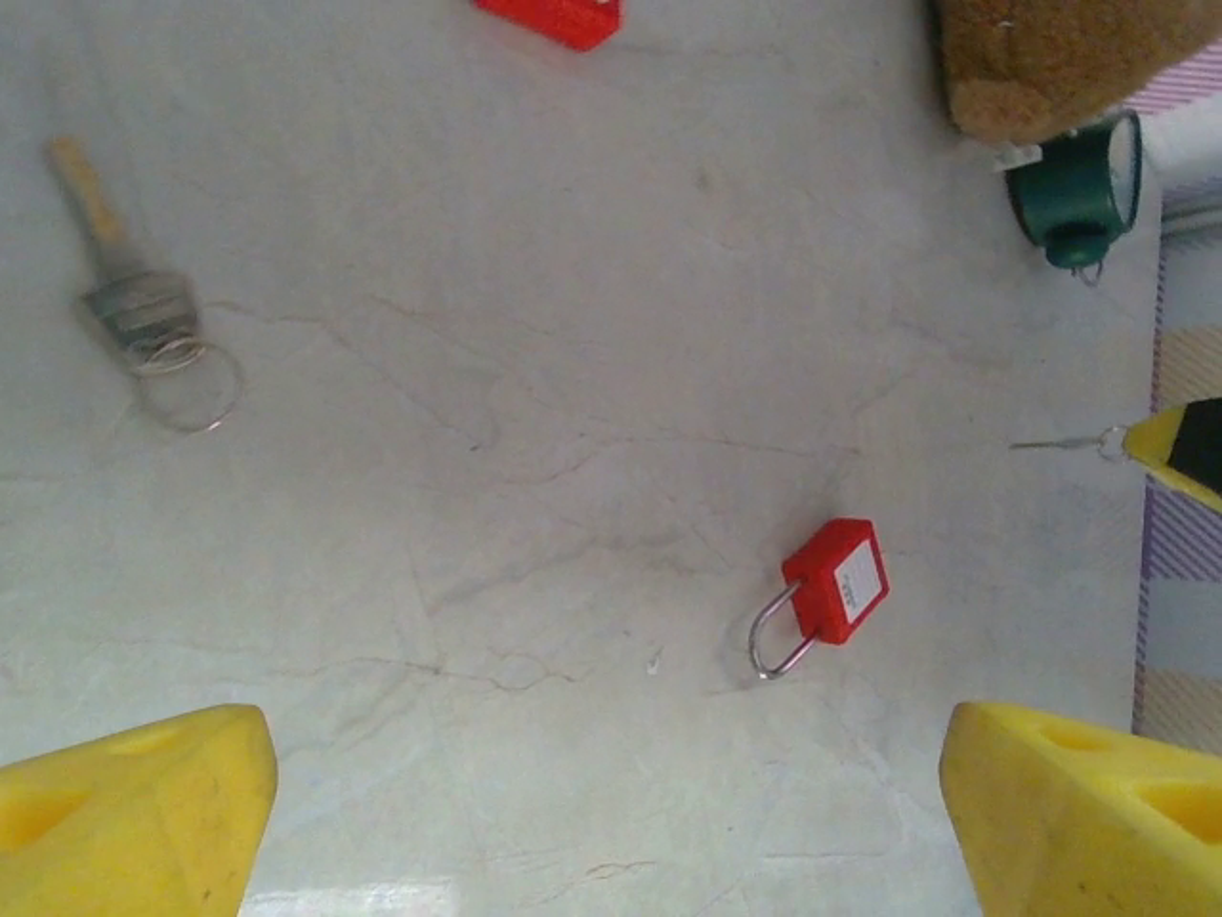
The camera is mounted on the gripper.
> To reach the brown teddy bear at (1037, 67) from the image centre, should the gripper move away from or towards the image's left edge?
away from
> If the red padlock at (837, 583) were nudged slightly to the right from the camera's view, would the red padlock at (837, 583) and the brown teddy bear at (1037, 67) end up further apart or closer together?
closer together
